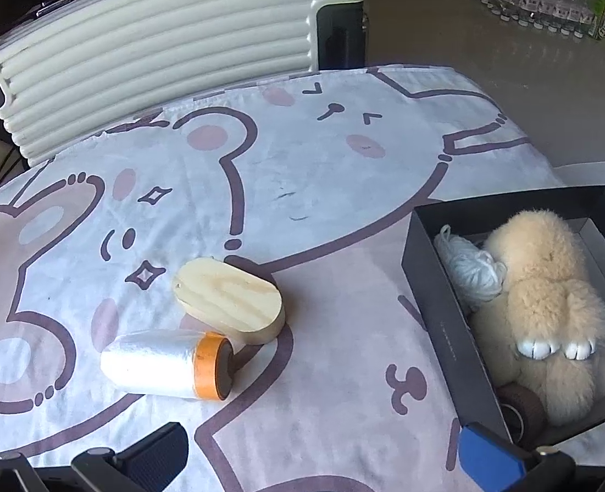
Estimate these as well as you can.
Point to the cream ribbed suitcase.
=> [171, 45]
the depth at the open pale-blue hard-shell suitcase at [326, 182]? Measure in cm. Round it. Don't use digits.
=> No open pale-blue hard-shell suitcase in view
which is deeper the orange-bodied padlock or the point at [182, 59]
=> Orange-bodied padlock not visible
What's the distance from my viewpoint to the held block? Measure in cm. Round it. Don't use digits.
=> Can't see any held block
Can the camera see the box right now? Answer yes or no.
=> Yes
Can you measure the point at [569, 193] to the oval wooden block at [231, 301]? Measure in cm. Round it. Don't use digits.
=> Twenty-nine centimetres
